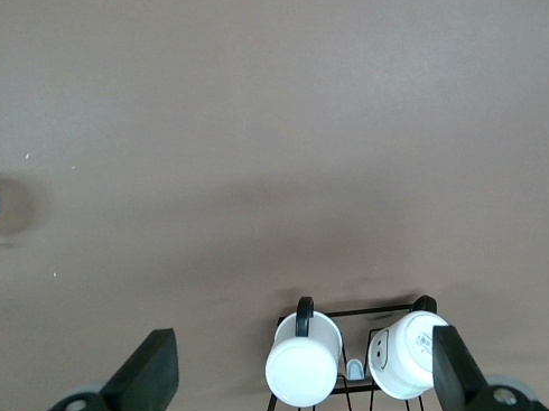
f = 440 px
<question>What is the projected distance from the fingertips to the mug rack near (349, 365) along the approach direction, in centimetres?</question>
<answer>Around 34.4 centimetres forward.</answer>
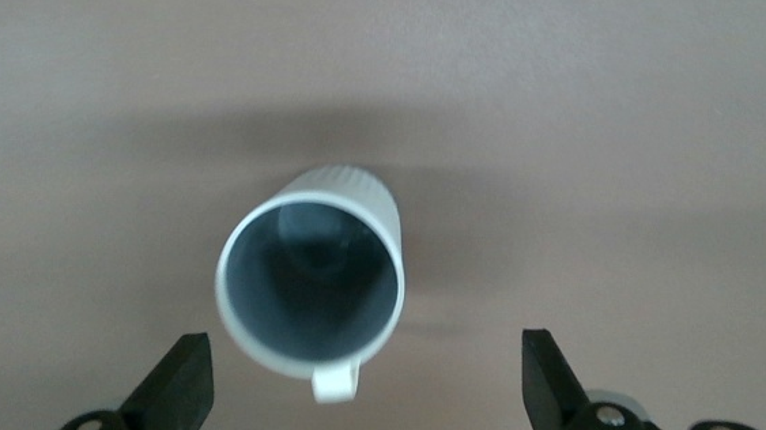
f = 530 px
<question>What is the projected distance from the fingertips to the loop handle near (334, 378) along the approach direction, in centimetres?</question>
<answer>Around 7.3 centimetres forward.</answer>
